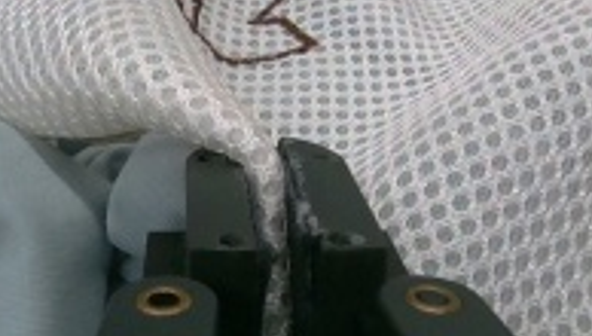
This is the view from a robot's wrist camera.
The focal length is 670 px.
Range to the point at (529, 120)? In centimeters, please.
11.6 cm

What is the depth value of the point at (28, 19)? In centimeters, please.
11.4 cm

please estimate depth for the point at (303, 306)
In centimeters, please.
8.3 cm

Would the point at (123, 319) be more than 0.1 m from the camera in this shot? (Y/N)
N

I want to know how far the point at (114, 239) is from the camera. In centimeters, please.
10.7 cm

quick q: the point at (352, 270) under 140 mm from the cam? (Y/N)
Y

